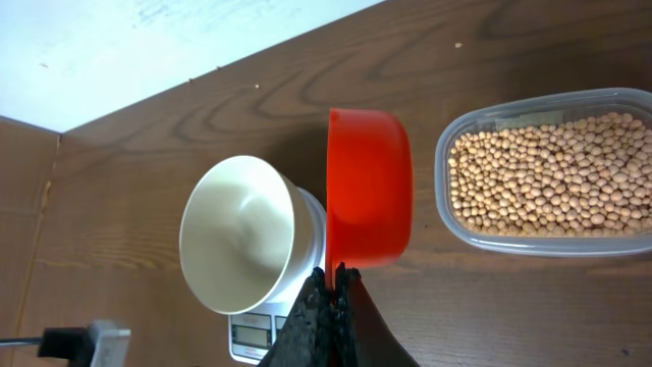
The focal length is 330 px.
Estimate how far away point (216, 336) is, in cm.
46.5
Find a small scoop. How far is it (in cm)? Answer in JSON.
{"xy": [370, 188], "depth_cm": 9.4}
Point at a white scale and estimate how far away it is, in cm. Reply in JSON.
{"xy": [255, 325], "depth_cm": 41.2}
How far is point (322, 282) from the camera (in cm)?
9.0
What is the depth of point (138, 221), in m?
0.624
